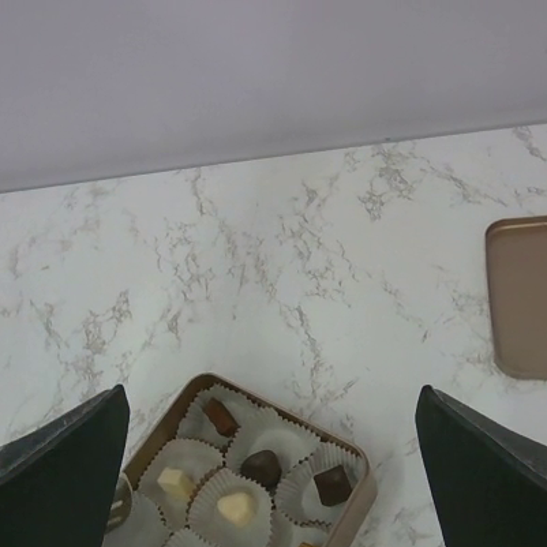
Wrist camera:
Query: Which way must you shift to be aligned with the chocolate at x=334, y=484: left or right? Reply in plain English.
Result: Right for the chocolate at x=334, y=484.
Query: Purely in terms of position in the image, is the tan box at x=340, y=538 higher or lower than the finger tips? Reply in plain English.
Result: In the image, the tan box at x=340, y=538 appears lower than the finger tips.
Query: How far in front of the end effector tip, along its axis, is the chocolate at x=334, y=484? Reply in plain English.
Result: 10.5 centimetres or so.
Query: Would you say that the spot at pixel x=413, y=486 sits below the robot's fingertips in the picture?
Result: Yes.
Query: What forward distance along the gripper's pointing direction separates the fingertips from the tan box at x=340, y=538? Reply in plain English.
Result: Looks like 5.6 centimetres.
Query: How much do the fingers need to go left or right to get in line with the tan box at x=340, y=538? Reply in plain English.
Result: Just about 5.0 centimetres right.
